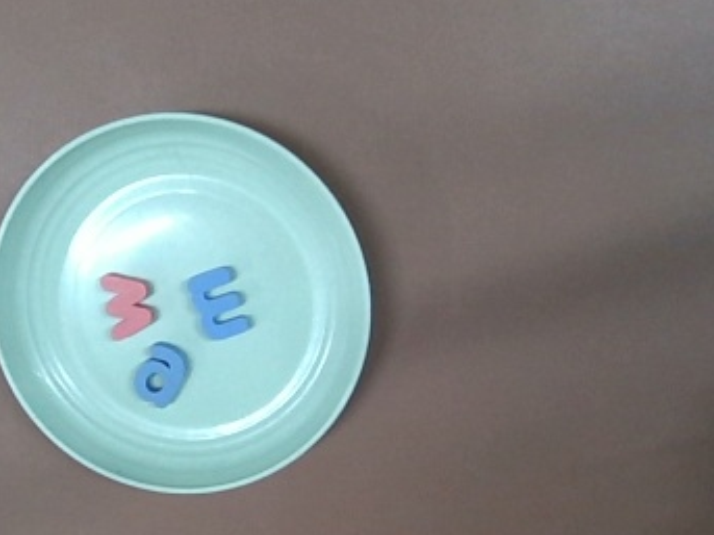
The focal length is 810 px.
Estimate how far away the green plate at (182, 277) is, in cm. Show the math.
Real size ≈ 19.9 cm
Edge pixels: (179, 115), (179, 492)
Size in pixels = 492 − 115 = 377 px
Depth = focal length × real size ÷ size in pixels = 810 × 19.9 ÷ 377 = 42.8 cm
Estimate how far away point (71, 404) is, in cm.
44.7
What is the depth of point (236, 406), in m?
0.447
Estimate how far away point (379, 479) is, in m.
0.460
